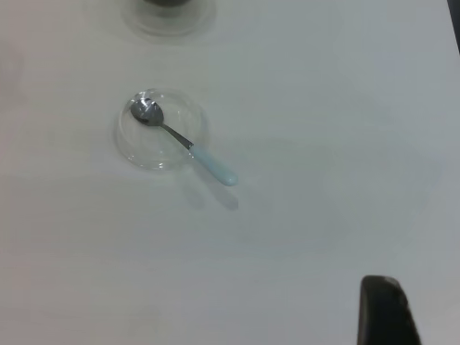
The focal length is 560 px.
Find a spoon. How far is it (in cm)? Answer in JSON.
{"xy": [145, 109], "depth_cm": 53.6}
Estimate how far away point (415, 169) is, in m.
0.541
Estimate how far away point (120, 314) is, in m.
0.446
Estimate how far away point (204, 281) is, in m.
0.466
